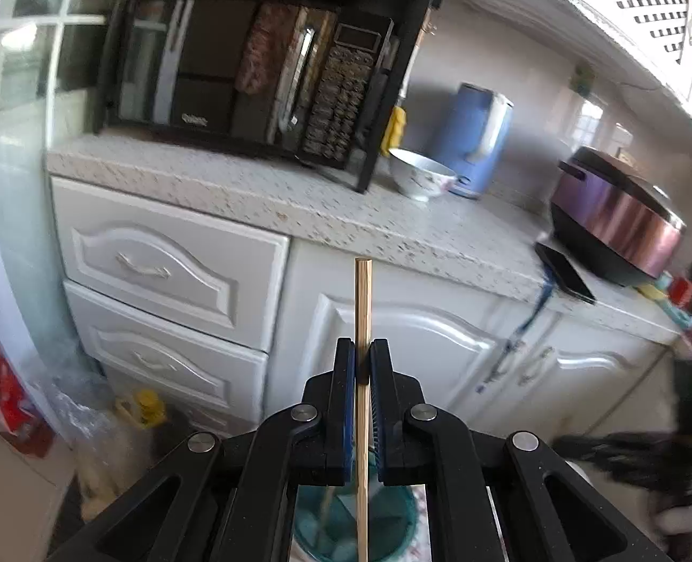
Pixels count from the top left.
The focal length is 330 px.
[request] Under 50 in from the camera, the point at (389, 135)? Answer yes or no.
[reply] Yes
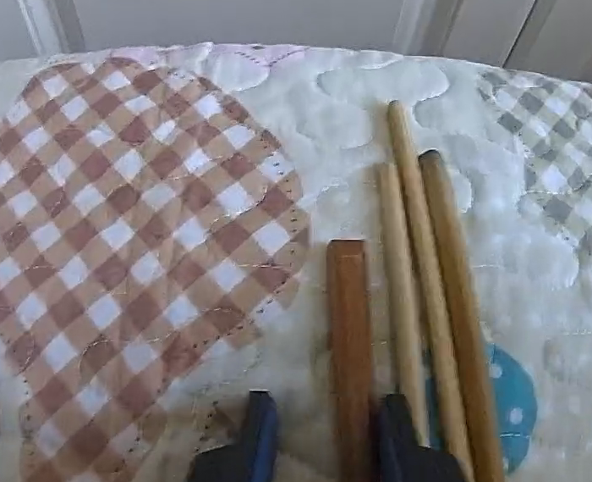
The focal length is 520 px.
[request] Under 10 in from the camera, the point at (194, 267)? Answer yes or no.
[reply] Yes
